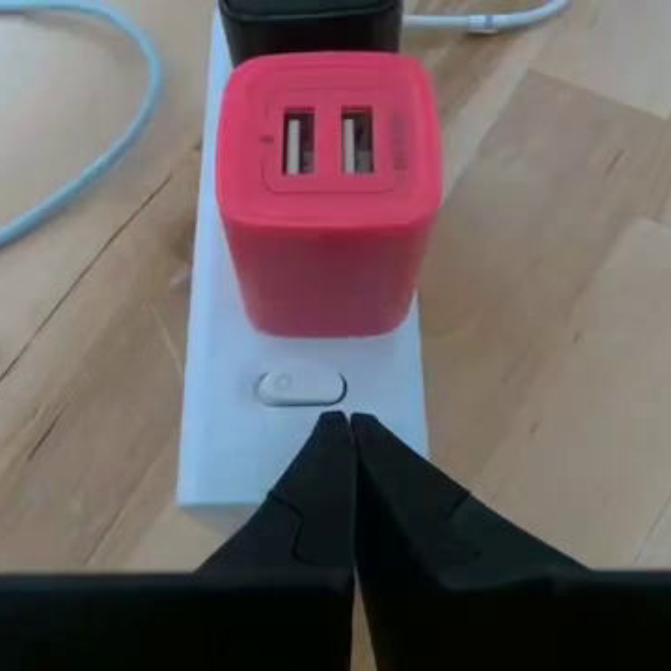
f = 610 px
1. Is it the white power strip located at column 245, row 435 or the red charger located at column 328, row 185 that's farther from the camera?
The white power strip
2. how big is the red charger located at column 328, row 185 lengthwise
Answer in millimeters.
47 millimeters
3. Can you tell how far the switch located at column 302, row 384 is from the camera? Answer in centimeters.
11.2 centimeters
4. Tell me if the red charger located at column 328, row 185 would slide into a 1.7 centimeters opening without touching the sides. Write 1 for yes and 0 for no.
0
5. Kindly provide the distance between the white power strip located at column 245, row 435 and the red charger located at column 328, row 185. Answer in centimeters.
4.9 centimeters
